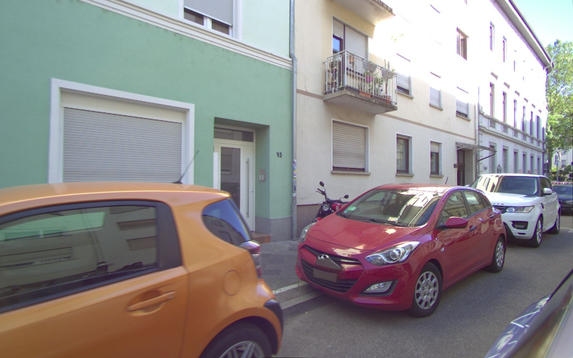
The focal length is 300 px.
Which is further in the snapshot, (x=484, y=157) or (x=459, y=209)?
(x=484, y=157)

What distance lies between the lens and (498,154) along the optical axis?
18461 mm

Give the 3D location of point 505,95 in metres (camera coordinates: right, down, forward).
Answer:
(14.62, -5.07, 19.46)

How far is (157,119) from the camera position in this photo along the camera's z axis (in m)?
5.47

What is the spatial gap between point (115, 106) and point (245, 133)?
9.90 feet

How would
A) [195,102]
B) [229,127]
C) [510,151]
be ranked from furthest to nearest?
[510,151] > [229,127] > [195,102]

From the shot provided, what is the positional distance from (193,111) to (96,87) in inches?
63.4

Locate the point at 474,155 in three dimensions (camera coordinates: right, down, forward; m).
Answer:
(10.33, -1.02, 15.91)

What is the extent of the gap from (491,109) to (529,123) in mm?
9652

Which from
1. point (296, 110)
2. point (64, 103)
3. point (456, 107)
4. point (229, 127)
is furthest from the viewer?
point (456, 107)

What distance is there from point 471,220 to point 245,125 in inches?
194

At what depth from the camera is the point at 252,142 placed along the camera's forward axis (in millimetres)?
7406

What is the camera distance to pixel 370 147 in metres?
9.65

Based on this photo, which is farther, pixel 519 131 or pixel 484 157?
pixel 519 131

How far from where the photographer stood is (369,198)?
4.72m

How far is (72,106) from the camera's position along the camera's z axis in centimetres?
468

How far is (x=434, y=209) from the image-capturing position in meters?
3.94

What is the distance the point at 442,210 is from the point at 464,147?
1416 cm

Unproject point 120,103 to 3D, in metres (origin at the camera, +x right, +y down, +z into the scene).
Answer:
(-2.81, -1.19, 5.12)

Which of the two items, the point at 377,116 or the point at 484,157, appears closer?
the point at 377,116

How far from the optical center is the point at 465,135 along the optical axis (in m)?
14.8

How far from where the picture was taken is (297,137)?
739 cm

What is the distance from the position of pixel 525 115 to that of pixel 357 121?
70.5ft
